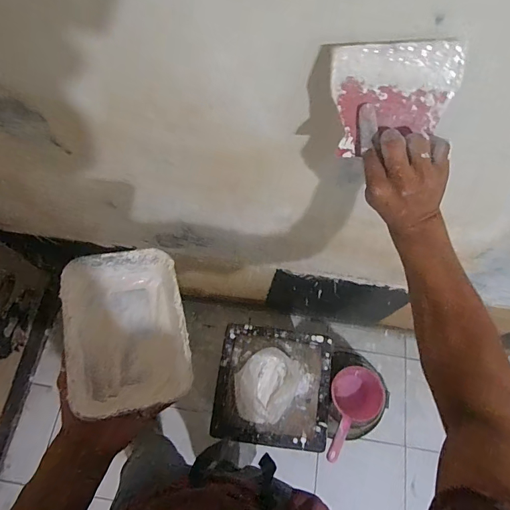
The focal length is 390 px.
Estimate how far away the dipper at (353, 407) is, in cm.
108.0
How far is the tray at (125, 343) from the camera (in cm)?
42.0
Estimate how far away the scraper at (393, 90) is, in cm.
39.0
